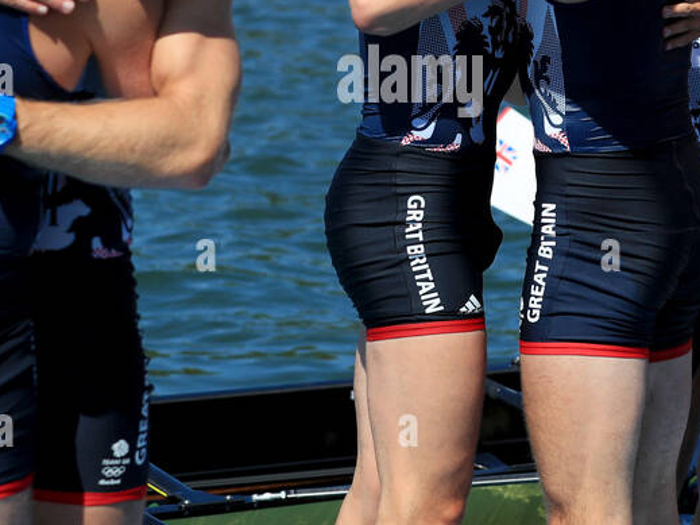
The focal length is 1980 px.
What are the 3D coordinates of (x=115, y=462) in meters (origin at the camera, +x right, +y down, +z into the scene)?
(-0.39, 0.33, 3.33)

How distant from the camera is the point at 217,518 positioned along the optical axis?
17.9 feet

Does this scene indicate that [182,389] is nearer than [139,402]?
No

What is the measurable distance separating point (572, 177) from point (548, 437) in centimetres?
50

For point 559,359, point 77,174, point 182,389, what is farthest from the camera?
point 182,389

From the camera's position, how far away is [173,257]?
10.0 m

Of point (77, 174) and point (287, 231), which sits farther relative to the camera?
point (287, 231)

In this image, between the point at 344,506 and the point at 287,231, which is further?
the point at 287,231

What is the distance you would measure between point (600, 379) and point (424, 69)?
69 cm

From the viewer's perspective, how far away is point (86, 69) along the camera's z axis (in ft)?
10.3

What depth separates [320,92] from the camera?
1322cm

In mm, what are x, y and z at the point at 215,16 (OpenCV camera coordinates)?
(-217, -394, 3164)

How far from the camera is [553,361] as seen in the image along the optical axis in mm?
3748

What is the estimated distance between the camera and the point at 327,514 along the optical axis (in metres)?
5.53

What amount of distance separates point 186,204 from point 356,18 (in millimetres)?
7176

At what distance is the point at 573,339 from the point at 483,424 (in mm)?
2603

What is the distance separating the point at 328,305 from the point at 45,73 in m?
6.66

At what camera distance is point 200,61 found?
314 cm

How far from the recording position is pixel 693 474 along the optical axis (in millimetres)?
5620

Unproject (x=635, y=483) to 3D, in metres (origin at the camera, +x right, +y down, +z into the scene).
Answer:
(0.57, 0.44, 3.95)

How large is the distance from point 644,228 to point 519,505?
79.9 inches

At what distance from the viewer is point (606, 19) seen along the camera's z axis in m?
3.69

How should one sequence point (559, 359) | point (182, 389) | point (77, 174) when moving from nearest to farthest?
point (77, 174)
point (559, 359)
point (182, 389)
